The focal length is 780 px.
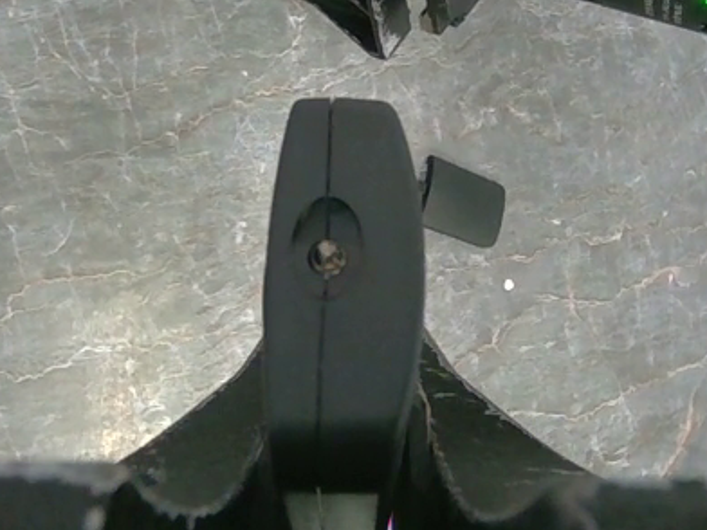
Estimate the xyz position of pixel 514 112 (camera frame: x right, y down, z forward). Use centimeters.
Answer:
(9.5, -9.0, 45.6)

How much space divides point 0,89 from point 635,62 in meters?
0.399

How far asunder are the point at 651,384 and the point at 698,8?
0.347 metres

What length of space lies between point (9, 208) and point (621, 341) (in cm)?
38.4

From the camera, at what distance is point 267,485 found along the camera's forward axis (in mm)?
76

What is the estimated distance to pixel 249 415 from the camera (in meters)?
0.096

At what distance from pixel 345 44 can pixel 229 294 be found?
0.139m

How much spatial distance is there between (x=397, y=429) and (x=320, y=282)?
16 mm

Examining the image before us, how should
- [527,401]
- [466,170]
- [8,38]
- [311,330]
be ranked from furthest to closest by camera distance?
1. [527,401]
2. [466,170]
3. [8,38]
4. [311,330]

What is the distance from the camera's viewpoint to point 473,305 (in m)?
0.442

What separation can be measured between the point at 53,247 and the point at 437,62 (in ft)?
0.736

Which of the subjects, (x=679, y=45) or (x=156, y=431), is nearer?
(x=156, y=431)

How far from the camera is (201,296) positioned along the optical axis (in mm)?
352

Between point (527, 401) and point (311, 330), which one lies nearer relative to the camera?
point (311, 330)

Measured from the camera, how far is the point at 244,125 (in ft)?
1.180

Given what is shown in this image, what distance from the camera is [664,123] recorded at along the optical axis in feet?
1.760

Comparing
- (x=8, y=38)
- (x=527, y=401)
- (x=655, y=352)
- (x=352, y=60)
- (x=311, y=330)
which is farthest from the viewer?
(x=655, y=352)

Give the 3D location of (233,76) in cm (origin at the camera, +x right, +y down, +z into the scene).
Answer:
(-5.5, -8.7, 35.6)

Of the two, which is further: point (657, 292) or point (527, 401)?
point (657, 292)

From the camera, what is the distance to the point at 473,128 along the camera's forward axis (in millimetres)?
438

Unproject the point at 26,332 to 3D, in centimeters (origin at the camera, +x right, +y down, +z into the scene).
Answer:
(-13.1, 2.7, 31.2)

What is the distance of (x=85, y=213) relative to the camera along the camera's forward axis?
322 mm

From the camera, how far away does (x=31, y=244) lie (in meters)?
0.311
